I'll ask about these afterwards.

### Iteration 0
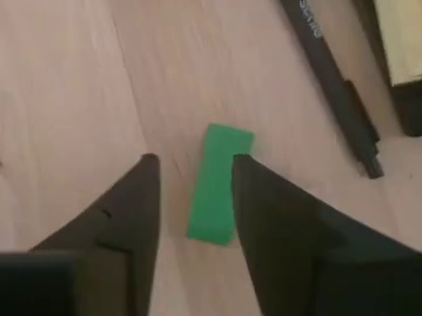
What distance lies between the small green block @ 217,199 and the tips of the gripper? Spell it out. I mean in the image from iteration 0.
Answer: Forty-eight millimetres

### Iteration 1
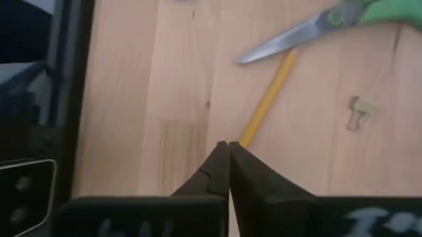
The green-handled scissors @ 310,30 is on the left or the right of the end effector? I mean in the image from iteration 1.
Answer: Right
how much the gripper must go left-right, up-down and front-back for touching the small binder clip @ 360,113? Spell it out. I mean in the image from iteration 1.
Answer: Right one hundred millimetres; up four millimetres; forward fifty-four millimetres
